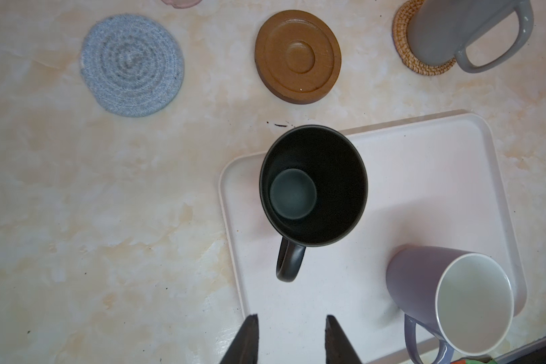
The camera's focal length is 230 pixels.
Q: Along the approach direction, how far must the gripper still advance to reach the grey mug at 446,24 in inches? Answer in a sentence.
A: The fingertips would draw level with the grey mug at 446,24 after a forward move of 10.1 inches.
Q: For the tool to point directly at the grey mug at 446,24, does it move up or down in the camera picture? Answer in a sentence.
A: In the gripper's camera frame, the direction toward the grey mug at 446,24 is up.
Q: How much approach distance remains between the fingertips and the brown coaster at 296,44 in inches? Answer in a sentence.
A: Projected onto the approach axis, the distance from the fingertips to the brown coaster at 296,44 comes to 10.8 inches.
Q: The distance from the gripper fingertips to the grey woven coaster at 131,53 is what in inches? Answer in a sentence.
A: The straight-line distance between the gripper tips and the grey woven coaster at 131,53 is 12.3 inches.
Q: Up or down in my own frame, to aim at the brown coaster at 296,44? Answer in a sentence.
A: Going by the hand-eye camera, the hand must shift toward the brown coaster at 296,44 up.
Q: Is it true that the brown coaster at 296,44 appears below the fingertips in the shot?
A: No.
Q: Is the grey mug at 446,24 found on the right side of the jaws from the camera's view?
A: yes
